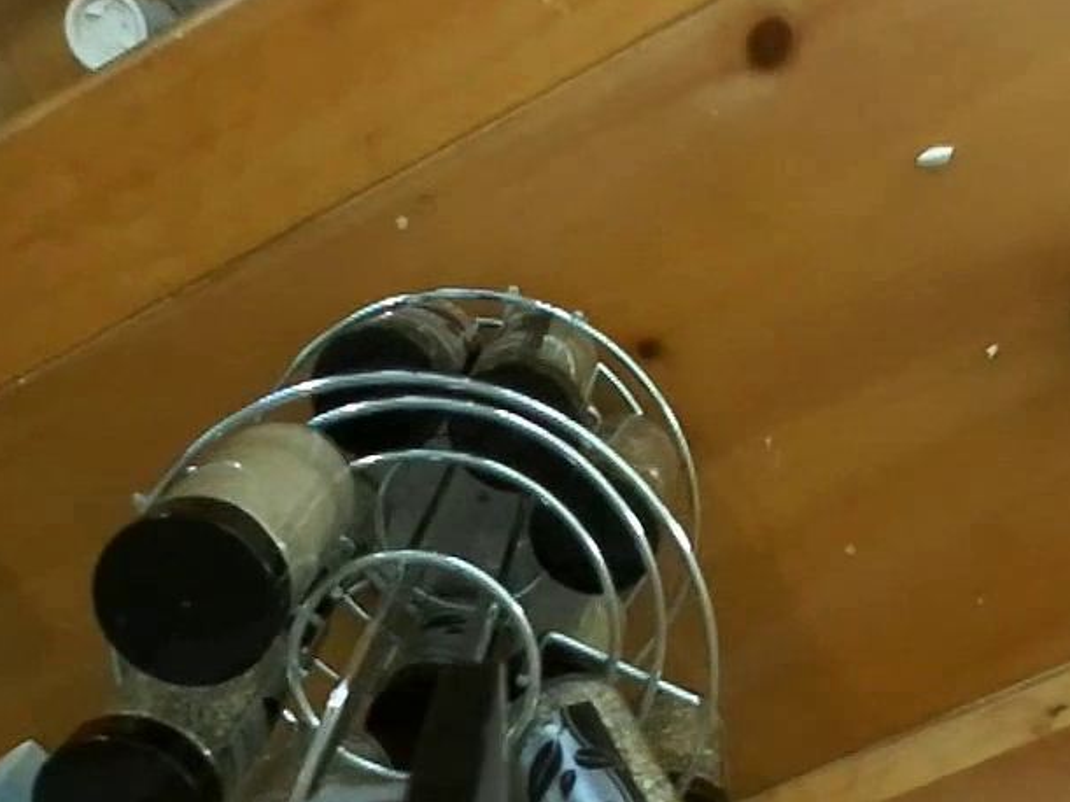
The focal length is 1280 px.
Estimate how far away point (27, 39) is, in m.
0.683
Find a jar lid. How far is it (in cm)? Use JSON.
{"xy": [190, 575], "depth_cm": 27.8}
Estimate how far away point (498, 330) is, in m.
0.458
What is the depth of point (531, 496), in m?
0.351
